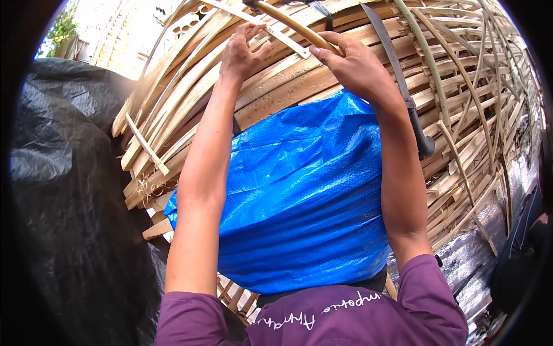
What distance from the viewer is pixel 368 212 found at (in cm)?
27.9

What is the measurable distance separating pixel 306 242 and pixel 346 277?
0.13 metres

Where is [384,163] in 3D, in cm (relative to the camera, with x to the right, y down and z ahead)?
(14.1, -0.9, 21.7)

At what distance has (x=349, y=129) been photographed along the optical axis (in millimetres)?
262

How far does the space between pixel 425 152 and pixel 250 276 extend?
50.6 cm

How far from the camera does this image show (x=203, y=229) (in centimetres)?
19.3

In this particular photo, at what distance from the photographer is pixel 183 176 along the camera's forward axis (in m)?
0.22

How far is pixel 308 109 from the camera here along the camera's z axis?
1.059 feet

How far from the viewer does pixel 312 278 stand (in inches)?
13.18

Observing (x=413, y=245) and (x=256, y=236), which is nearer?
(x=413, y=245)

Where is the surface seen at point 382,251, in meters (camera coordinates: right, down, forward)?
(0.210, 0.172, 0.303)

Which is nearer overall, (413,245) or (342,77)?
(342,77)

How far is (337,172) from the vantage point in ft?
0.85

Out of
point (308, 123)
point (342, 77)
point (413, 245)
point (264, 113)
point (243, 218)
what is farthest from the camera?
point (264, 113)

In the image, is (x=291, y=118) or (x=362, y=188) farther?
(x=291, y=118)

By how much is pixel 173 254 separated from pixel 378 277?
0.48 meters

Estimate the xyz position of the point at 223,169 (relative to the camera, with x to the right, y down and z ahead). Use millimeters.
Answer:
(-91, -1, 259)

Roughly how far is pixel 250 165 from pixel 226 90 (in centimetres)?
15.7

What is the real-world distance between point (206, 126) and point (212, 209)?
0.423ft

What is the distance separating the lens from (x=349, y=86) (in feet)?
0.59

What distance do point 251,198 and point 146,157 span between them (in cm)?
38.8

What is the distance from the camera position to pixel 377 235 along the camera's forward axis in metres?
0.29

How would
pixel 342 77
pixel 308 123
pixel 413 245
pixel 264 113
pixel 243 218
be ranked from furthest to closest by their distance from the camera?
pixel 264 113 → pixel 308 123 → pixel 243 218 → pixel 413 245 → pixel 342 77
